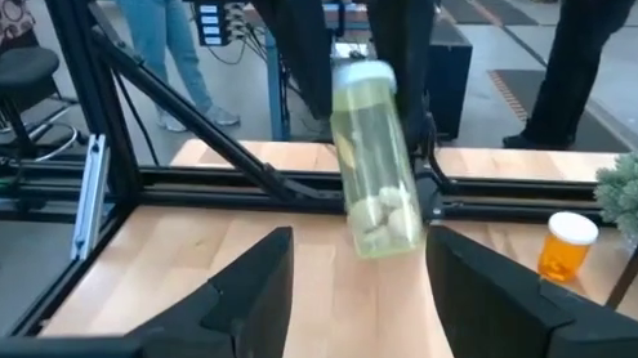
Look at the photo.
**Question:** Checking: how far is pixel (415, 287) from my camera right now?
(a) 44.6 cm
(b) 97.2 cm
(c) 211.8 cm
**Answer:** (a)

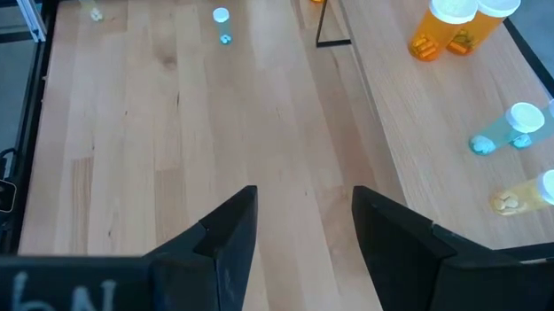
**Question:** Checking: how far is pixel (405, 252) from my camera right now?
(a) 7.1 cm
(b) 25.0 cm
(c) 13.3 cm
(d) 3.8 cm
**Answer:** (a)

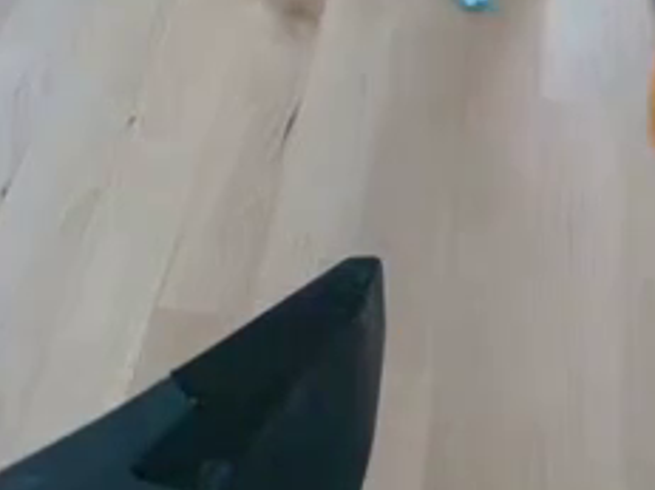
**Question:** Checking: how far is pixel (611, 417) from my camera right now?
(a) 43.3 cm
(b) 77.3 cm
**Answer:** (a)

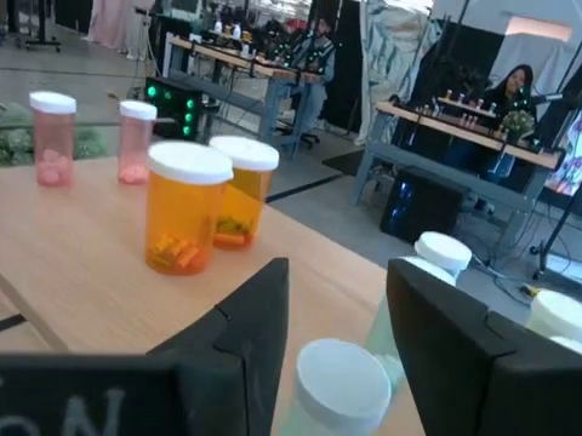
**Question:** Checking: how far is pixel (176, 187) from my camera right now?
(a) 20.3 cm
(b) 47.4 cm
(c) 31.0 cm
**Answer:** (a)

